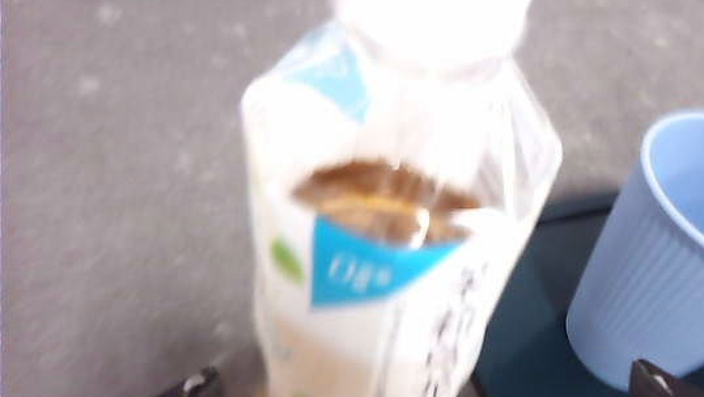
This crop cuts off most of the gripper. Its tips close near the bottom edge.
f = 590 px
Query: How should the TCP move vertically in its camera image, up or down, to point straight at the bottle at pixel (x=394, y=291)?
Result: I'd say up.
